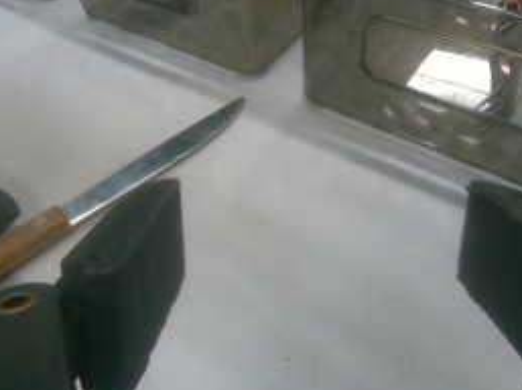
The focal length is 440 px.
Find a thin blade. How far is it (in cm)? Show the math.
Pixel: (185, 143)
Edges: (67, 215), (239, 111)
Apparent size = √((239 − 67)² + (215 − 111)²) = 201 px
True size ≈ 9.8 cm
Distance from the camera = focal length × true size ÷ apparent size = 440 × 9.8 ÷ 201 = 21.5 cm
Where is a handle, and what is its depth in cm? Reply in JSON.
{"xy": [9, 252], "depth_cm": 17.7}
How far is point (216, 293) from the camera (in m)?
0.174
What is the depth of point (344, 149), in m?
0.218
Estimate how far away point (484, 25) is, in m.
0.155
